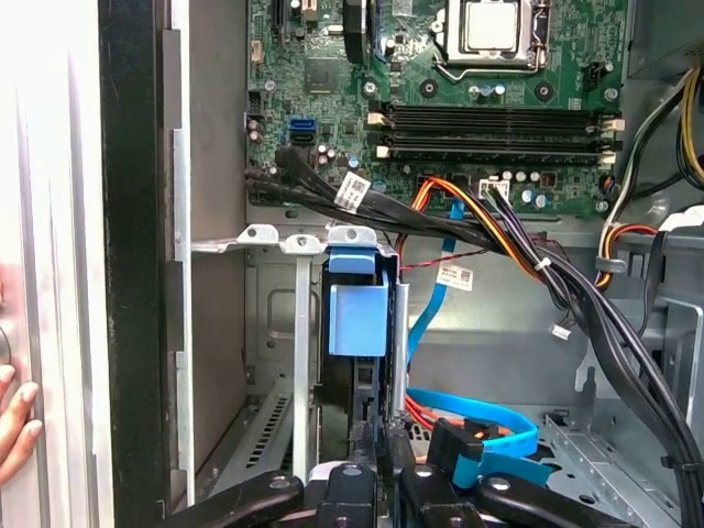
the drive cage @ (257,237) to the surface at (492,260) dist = 20.8 cm
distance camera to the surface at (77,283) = 32.7 cm
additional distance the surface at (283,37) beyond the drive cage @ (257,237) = 12.6 cm
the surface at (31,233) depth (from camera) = 32.3 cm
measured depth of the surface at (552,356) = 32.0 cm
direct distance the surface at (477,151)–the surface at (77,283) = 30.1 cm
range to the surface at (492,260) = 31.4 cm
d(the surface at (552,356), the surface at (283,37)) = 29.2 cm
